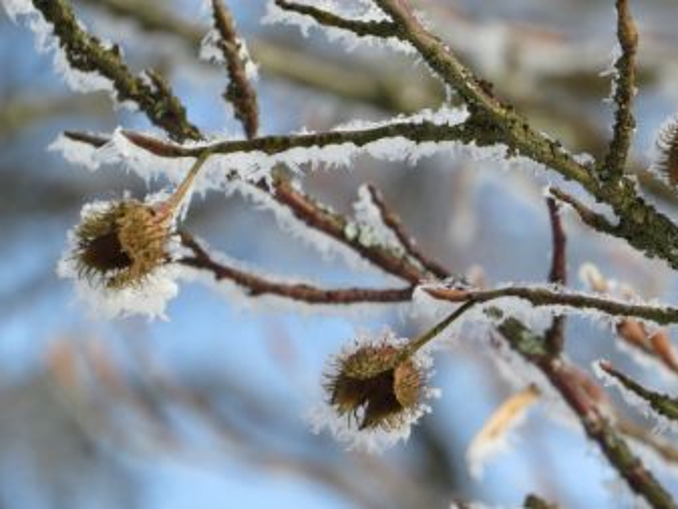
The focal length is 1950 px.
Measure the thin twig at [316, 139] to the bare branch at [564, 300], straight line. Give it in inches. Leave out the unit.
2.4

i need the depth for the bare branch at [564, 300]
Give it in inches. Leave out the unit.
15.5

